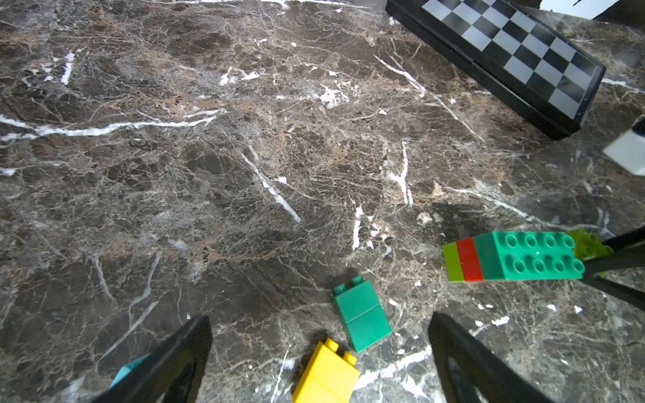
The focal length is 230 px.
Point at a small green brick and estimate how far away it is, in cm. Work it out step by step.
Location: (516, 256)
Opposite edges: (477, 256), (573, 255)
Size in pixels = sqrt((573 - 477)^2 + (256 - 255)^2) = 96 px
Physical size ≈ 6.8 cm
Depth = focal length * physical size / size in pixels = 230 * 6.8 / 96 = 16.3 cm
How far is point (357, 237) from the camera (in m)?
0.208
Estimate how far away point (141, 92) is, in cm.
22.8
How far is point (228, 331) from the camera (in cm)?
16.9
